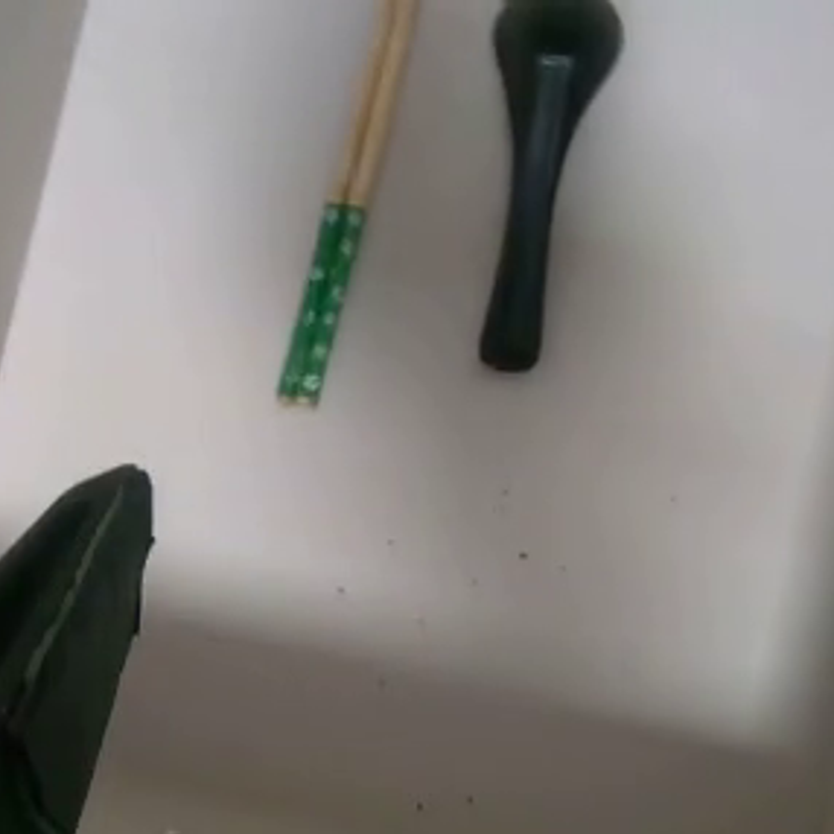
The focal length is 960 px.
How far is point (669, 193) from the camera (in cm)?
34.6
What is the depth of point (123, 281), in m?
0.356
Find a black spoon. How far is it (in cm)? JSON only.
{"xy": [549, 74], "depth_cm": 33.1}
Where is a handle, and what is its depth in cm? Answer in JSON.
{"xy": [517, 301], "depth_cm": 33.9}
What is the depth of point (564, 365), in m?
0.349
